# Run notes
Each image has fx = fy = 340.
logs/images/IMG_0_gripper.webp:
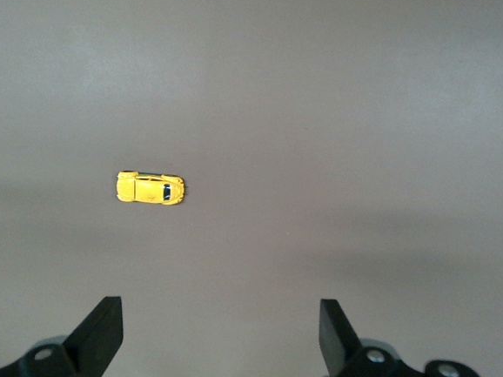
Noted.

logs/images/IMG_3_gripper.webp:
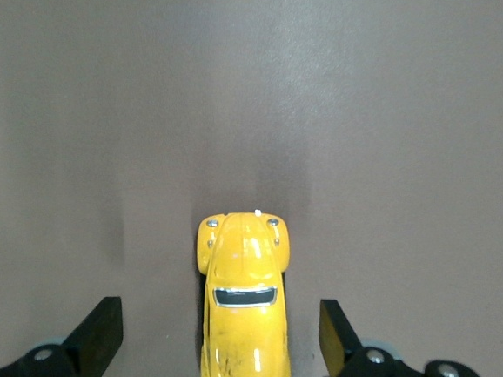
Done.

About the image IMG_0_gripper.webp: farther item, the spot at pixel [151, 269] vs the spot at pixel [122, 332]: spot at pixel [151, 269]
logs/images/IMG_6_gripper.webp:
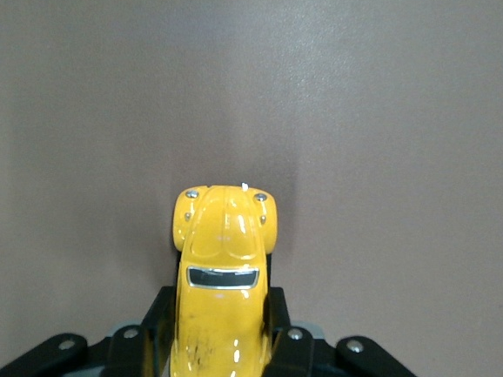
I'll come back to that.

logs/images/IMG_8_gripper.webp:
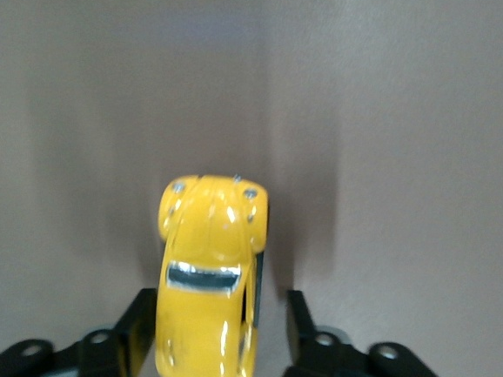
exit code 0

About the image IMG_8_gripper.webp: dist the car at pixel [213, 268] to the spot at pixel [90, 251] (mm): 70
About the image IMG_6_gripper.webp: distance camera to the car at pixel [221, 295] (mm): 130
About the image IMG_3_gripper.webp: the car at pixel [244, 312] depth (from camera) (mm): 149
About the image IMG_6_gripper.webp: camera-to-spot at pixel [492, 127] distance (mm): 177
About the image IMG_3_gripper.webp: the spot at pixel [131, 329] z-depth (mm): 178
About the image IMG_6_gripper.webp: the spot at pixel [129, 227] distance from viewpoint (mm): 159
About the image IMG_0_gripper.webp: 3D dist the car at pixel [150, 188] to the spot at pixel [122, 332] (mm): 370
